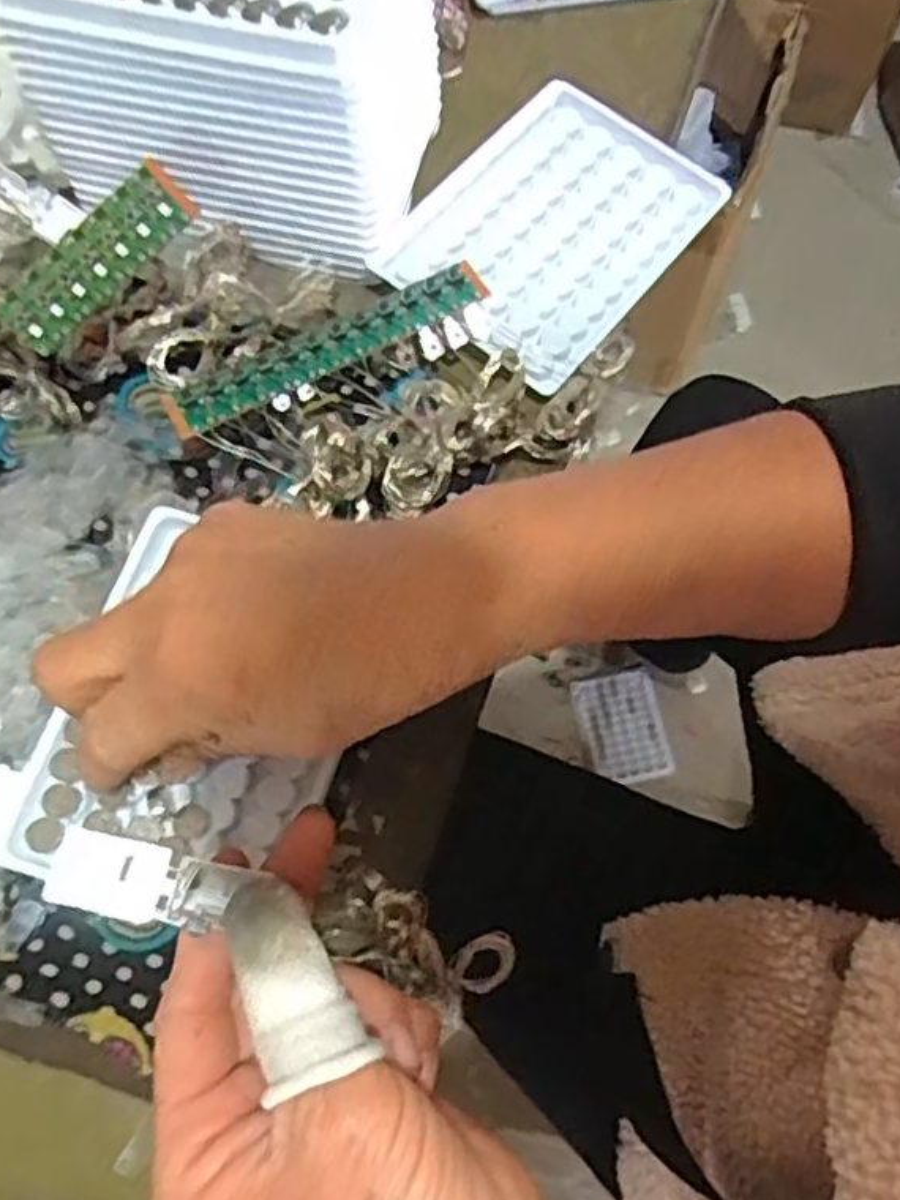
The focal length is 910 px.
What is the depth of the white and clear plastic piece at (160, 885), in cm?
24.3
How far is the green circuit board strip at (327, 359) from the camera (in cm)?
34.2
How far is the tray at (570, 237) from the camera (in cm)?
37.7
